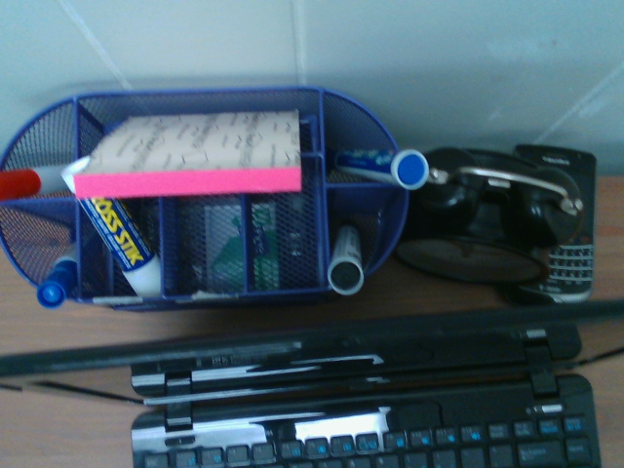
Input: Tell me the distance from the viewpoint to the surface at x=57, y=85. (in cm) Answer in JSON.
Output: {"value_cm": 32.2}
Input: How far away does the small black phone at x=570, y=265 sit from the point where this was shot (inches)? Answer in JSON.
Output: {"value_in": 15.0}
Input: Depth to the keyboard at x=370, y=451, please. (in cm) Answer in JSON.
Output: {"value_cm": 38.1}
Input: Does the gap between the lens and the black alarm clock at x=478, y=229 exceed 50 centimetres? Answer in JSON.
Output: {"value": false}
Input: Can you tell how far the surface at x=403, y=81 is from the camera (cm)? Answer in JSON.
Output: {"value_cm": 33.1}
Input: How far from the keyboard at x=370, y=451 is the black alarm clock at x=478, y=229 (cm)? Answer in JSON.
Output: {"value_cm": 16.6}
